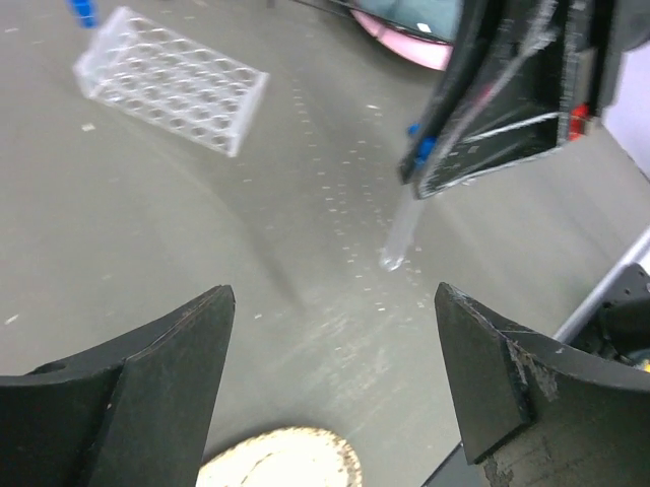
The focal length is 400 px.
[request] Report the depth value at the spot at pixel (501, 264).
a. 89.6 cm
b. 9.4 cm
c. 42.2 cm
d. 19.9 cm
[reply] c
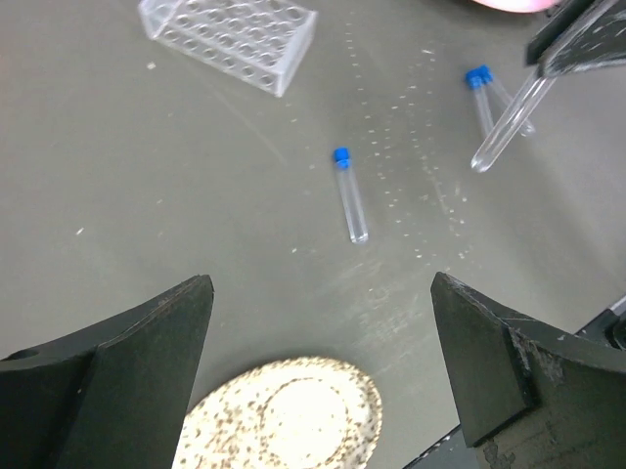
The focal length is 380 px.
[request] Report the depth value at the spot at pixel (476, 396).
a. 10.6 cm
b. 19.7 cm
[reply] a
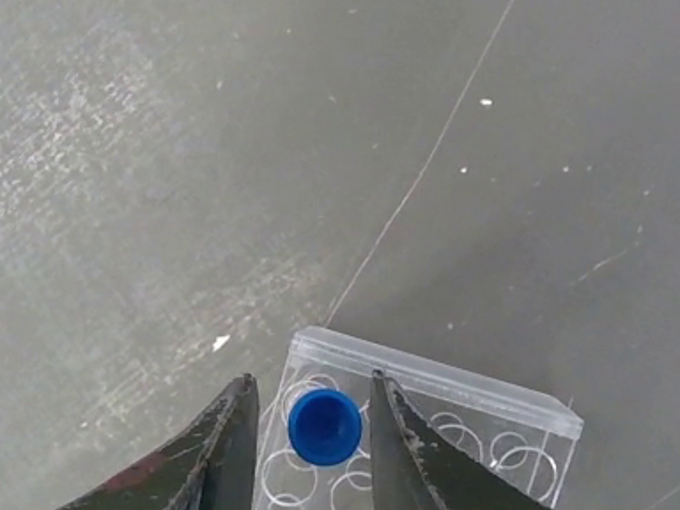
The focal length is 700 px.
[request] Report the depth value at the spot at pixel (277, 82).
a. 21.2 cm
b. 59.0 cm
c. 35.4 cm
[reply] a
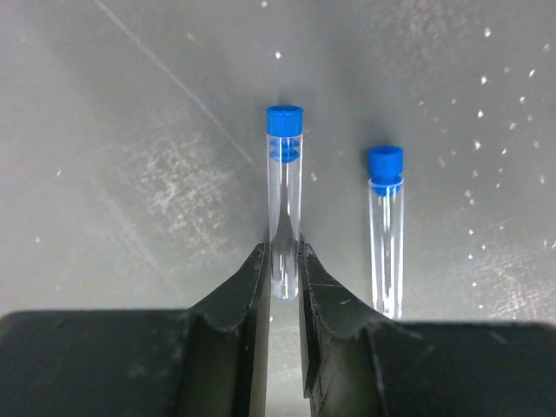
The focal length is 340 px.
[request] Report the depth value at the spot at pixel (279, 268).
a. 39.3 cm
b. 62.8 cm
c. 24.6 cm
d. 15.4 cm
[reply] d
